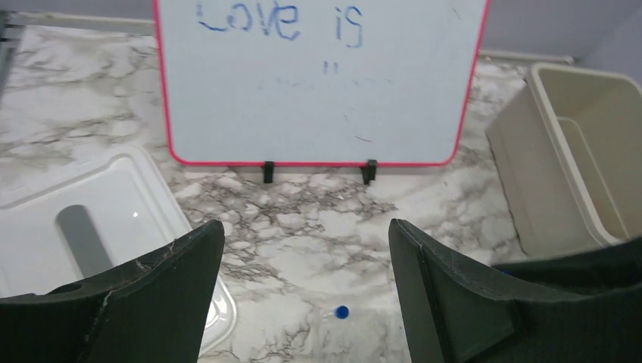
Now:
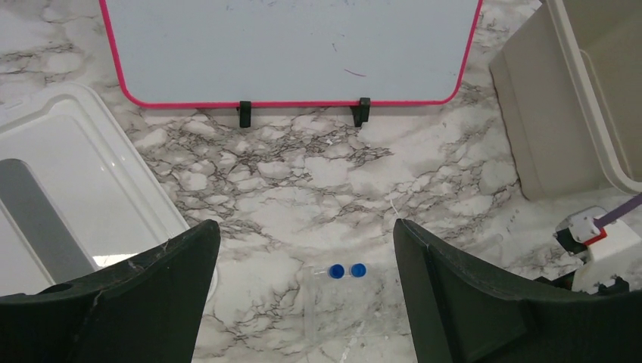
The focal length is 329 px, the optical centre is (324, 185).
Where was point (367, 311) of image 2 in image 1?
[372, 356]
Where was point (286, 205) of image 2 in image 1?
[300, 252]
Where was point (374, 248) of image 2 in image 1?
[380, 295]
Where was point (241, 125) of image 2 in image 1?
[265, 181]
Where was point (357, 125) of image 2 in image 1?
[366, 183]
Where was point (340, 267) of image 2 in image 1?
[346, 309]
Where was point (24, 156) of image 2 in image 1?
[87, 203]
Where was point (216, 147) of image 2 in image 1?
[242, 200]
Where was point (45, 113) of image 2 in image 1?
[106, 168]
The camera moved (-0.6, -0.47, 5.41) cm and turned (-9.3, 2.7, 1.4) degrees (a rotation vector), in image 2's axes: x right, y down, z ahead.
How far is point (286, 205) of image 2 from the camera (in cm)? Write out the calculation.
In image 1: (300, 252)
Lens distortion: small
Without the rotation = (300, 252) rotated by (9.3, -2.7, -1.4) degrees = (286, 199)
Parallax in y = 199 - 205 = -6 px, too small to triangulate
Depth by eye ~ 39.6 cm
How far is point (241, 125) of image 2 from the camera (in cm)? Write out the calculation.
In image 1: (265, 181)
Lens distortion: small
Without the rotation = (265, 181) rotated by (9.3, -2.7, -1.4) degrees = (247, 128)
Parallax in x = 247 - 241 = 6 px, too small to triangulate
Depth by eye ~ 39.0 cm
